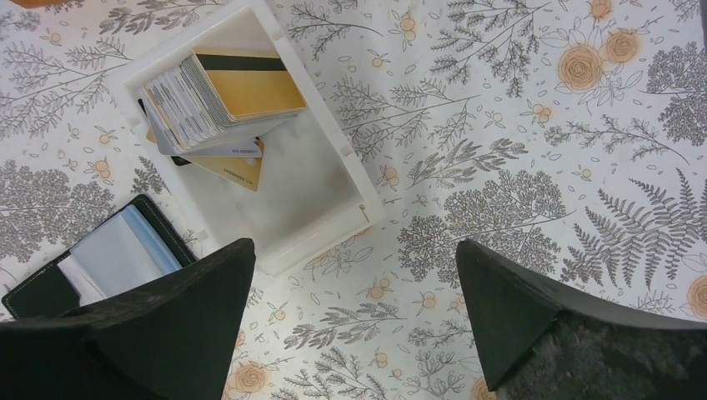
If the patterned cloth near (x=518, y=106) swapped spots with whatever lies at the centre of the frame, would the centre item head right or left?

Right.

Which half of the picture would contain the part of the patterned cloth near (x=518, y=106), left or right, after a flip that keeps the top and bottom edges where they are?

Left.

